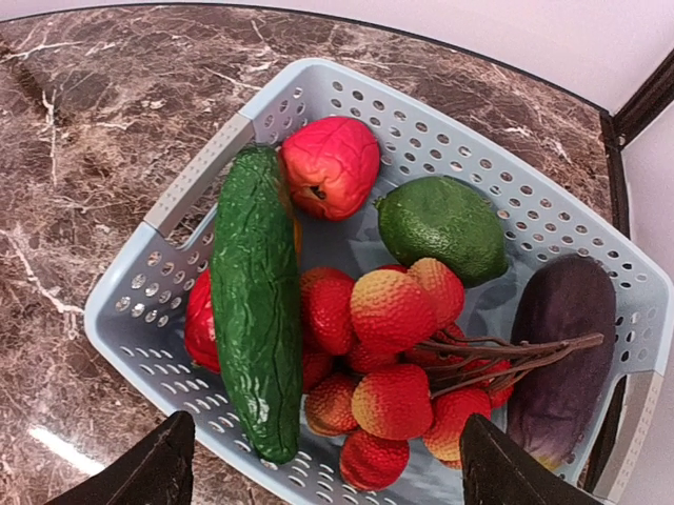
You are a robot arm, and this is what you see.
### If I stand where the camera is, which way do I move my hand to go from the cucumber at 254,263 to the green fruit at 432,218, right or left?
right

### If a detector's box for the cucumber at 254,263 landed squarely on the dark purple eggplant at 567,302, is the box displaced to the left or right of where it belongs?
right

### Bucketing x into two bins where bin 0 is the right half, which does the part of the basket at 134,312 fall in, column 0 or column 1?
column 1

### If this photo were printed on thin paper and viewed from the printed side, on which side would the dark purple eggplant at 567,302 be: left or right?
right

